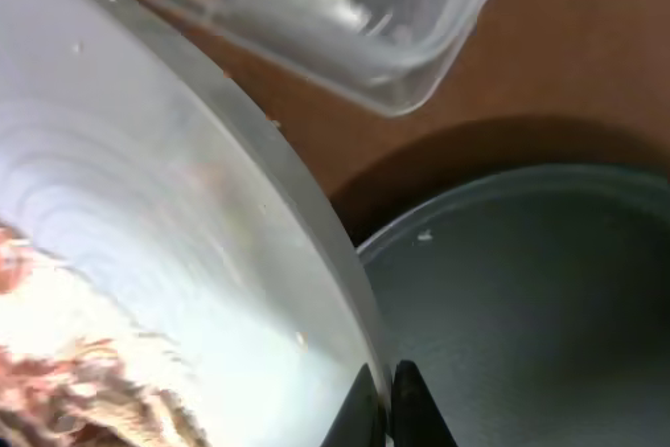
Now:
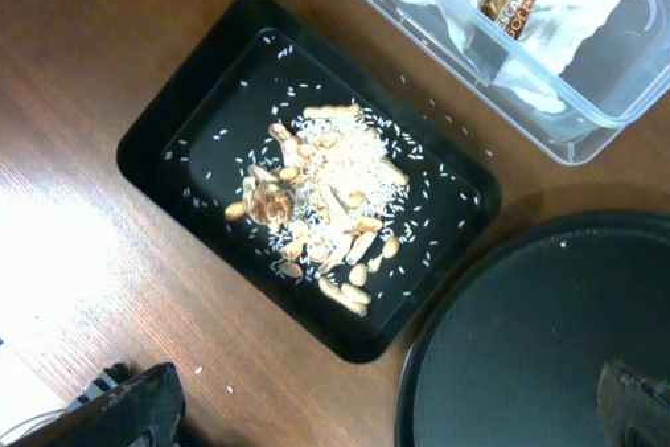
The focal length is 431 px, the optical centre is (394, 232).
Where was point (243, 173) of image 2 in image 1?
out of view
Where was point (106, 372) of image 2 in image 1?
out of view
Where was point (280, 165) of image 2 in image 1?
out of view
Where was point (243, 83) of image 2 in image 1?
out of view
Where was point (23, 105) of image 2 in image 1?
out of view
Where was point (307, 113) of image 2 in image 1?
out of view
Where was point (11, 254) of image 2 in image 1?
out of view
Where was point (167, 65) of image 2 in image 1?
out of view
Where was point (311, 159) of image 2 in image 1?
out of view
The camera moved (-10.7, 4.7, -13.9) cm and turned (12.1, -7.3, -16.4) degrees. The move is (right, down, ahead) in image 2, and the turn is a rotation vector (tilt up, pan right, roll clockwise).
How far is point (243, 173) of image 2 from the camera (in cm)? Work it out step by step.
Same point in image 1: out of view, so can't triangulate
Depth by eye ≈ 37.8 cm
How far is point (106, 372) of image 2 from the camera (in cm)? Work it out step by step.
Same point in image 1: out of view, so can't triangulate
Depth by eye ≈ 37.3 cm
